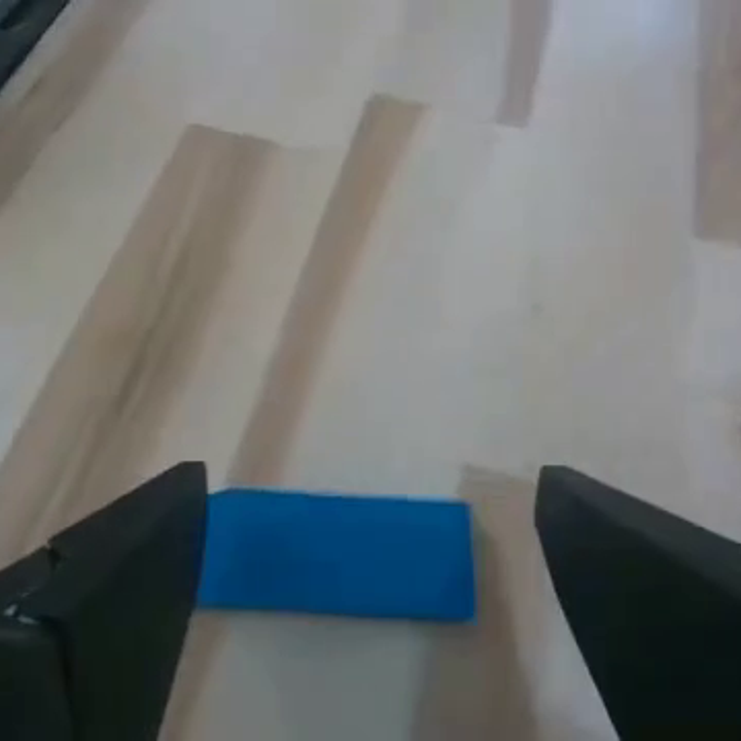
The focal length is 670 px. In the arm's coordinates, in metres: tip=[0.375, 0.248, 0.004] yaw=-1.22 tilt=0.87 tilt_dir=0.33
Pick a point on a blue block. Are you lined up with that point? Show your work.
Blue block: pixel (365, 556)
Spot straight below the gripper: (369, 512)
Error right in the picture: about -0.001 m
Error up in the picture: about -0.007 m
Picture right, in the arm's axes = (cos(yaw), sin(yaw)) = (cos(-1.22), sin(-1.22)) = (0.344, -0.939)
Picture up, in the arm's axes = (-sin(yaw), cos(yaw)) = (0.939, 0.344)
Move = error right * picture right + error up * picture up = -0.001 * (0.344, -0.939) + (-0.007) * (0.939, 0.344) = (-0.007, -0.001) m
Goal = tip + move = (0.375, 0.248) + (-0.007, -0.001) = (0.368, 0.247) m
Distance to move = sqrt((-0.007)^2 + (-0.001)^2) = 0.007 m
Lined up (within 0.02 m)? 0.007 < 0.02, so yes
